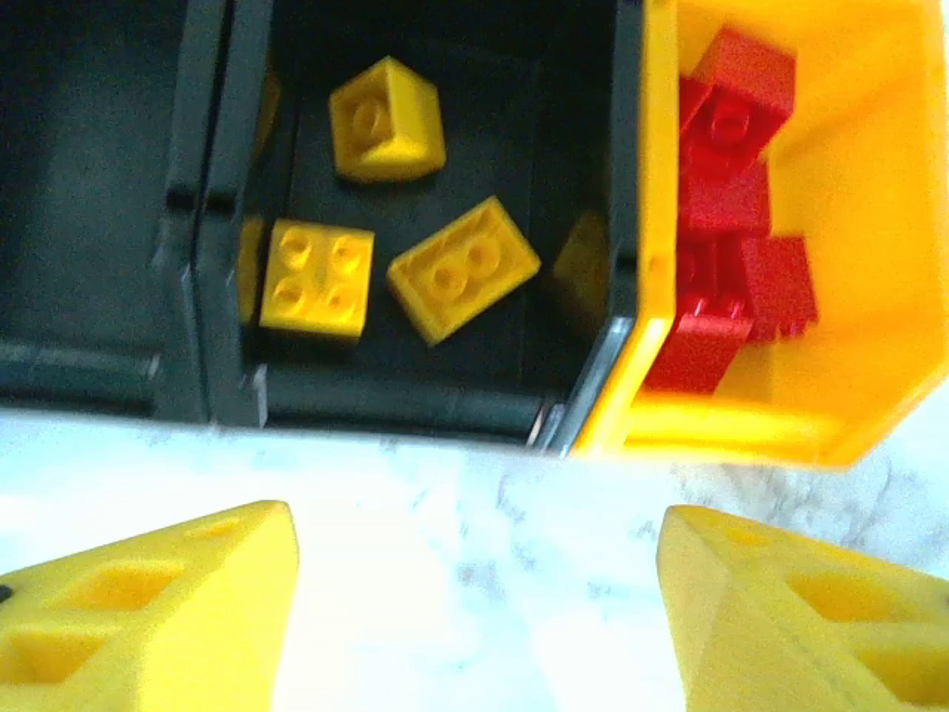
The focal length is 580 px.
**gripper aperture needed for the yellow brick seen at column 318, row 266?**
0.031m

**Between the yellow bin seen at column 857, row 156 and the yellow brick seen at column 318, row 266, which is at greater depth?**
the yellow bin

**What's the straight distance from the yellow lego seen at column 452, row 275 over to the yellow brick seen at column 318, row 266?**
0.052m

